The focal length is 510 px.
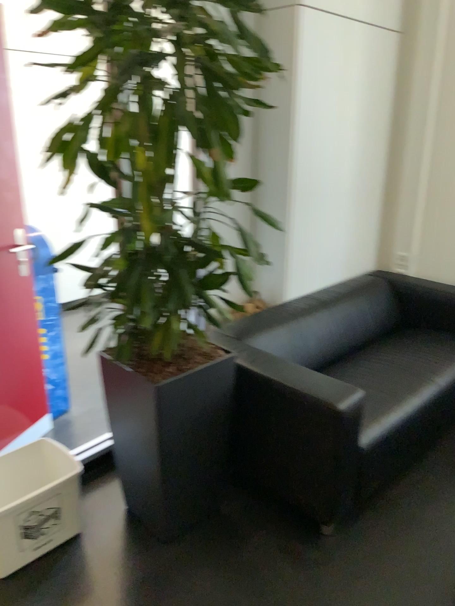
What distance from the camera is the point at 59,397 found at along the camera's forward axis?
274cm

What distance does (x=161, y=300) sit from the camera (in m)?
1.68

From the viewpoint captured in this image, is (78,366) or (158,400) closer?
(158,400)

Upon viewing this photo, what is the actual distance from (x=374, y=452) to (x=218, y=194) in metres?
1.22

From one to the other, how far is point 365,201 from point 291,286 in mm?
825

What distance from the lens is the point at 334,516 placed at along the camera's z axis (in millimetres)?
1999

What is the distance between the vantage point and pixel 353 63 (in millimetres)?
2809

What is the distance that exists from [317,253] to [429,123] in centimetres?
111

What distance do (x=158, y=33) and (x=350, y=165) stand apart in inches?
69.2

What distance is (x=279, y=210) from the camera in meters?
2.75

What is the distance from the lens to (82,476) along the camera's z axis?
2.42m

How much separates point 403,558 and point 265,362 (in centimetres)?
92

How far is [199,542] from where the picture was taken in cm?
204

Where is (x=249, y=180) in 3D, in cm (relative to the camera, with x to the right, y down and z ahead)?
(8, -40, 173)

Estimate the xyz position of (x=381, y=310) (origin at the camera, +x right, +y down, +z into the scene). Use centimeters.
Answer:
(95, 8, 309)

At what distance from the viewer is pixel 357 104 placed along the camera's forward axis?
2.93 m

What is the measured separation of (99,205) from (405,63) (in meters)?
2.46

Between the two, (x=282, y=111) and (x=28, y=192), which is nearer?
(x=282, y=111)

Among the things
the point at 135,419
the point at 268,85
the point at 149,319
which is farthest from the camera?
the point at 268,85

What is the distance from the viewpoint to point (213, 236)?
5.34 ft

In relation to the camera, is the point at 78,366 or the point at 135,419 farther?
the point at 78,366

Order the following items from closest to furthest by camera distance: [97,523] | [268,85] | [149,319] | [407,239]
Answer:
[149,319] < [97,523] < [268,85] < [407,239]

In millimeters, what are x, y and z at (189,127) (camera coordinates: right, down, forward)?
(-106, -485, 1454)
